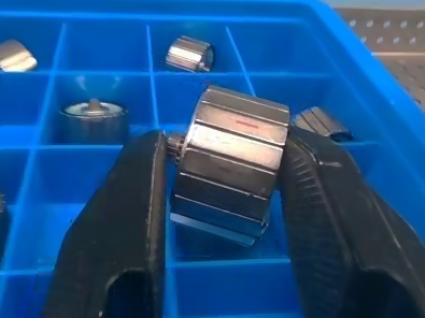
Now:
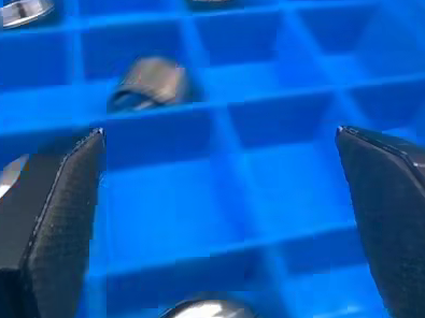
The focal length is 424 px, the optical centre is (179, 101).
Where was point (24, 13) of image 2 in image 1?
out of view
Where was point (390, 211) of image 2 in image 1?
on the gripper
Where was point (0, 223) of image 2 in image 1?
on the gripper
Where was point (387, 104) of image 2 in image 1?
out of view
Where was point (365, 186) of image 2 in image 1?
on the gripper
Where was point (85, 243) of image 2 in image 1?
on the gripper
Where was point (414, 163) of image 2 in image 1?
on the gripper
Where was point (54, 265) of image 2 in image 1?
on the gripper
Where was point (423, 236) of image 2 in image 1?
on the gripper
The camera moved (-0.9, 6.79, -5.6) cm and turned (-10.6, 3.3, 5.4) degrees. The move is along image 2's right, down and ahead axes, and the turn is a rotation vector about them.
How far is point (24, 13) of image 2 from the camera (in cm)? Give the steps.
In image 1: out of view, so can't triangulate
Estimated depth: about 20.6 cm
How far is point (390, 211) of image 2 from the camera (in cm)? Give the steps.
In image 1: it moves with the camera, so can't triangulate
Estimated depth: about 7.8 cm
